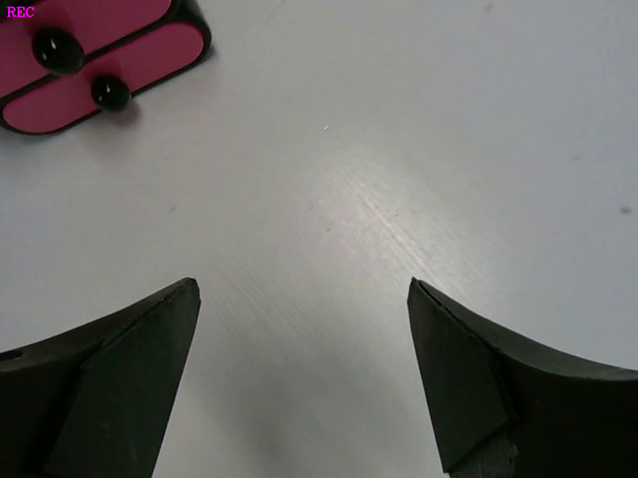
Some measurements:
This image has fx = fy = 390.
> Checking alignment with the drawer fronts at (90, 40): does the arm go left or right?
Left
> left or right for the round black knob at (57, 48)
Left
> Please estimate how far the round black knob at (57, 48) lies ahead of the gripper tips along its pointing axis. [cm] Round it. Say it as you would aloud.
Nineteen centimetres
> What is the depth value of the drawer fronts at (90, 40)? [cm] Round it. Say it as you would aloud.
Twenty-eight centimetres
